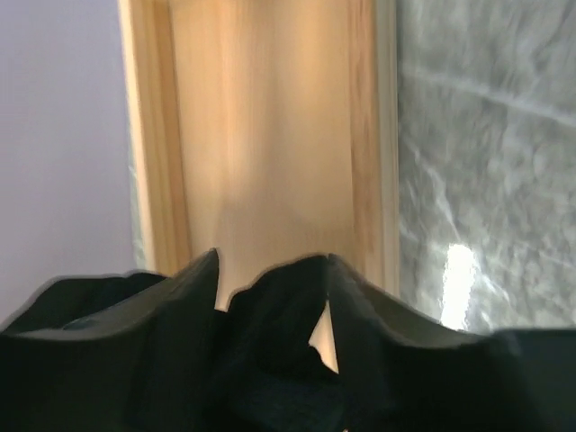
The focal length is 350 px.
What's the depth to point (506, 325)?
236 millimeters from the camera.
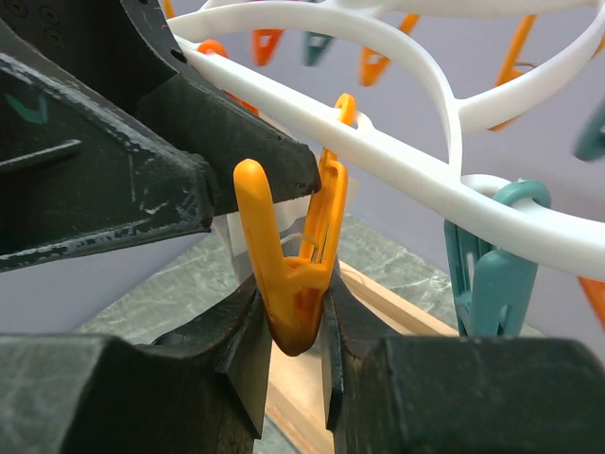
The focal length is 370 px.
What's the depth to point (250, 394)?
100 millimeters from the camera.
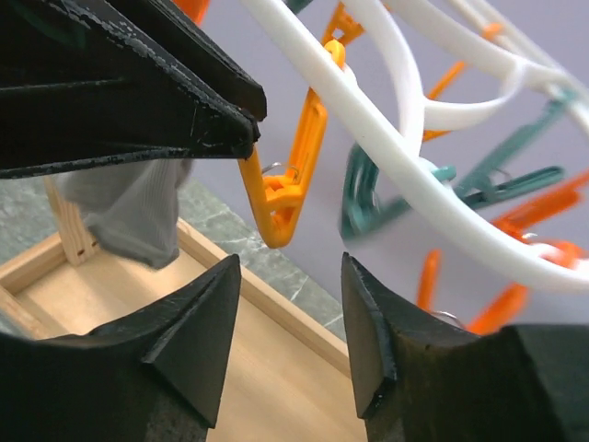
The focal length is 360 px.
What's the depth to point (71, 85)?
89 millimeters from the camera.
